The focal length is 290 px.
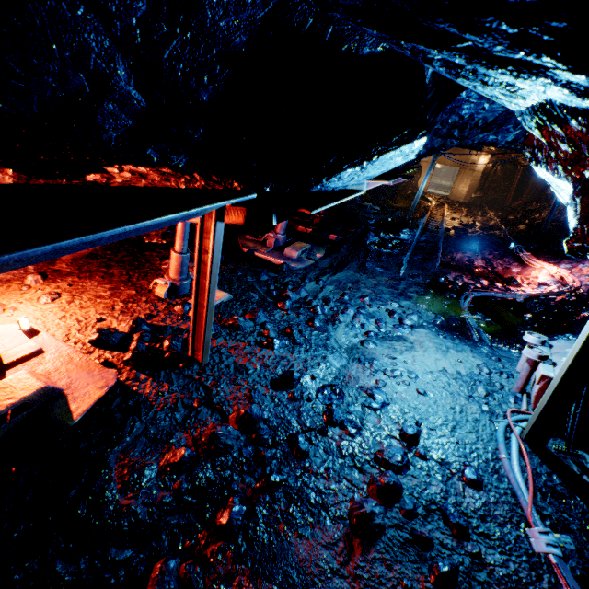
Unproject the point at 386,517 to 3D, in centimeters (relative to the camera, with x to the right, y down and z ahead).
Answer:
(78, 188, 248)

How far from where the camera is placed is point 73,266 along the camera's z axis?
4945mm

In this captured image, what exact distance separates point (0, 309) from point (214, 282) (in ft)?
9.84

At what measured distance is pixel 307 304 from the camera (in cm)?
545

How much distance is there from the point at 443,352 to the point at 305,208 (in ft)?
12.2

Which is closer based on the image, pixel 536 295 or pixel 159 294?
pixel 159 294

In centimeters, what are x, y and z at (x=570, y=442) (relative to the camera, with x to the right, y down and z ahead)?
(304, 163, 325)

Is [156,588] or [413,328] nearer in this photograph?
[156,588]

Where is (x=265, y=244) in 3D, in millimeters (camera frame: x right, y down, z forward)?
(-752, -1301, 7637)

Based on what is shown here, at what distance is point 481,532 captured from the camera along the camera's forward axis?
2494mm

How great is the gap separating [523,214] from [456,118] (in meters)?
13.8

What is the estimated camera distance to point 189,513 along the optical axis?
2307 mm

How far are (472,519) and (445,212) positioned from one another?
16280mm

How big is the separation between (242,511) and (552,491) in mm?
3026

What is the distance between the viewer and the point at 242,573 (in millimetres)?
2047

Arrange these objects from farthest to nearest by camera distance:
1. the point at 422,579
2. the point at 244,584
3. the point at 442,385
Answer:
the point at 442,385 > the point at 422,579 > the point at 244,584

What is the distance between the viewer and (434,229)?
12992mm

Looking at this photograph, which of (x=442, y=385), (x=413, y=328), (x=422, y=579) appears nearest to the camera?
(x=422, y=579)

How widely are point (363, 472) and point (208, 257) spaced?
2.52 meters

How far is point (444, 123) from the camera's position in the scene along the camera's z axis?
19.2ft

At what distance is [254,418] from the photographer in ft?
9.70

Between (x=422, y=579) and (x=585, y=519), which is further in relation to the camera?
(x=585, y=519)

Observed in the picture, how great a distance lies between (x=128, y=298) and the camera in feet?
14.3
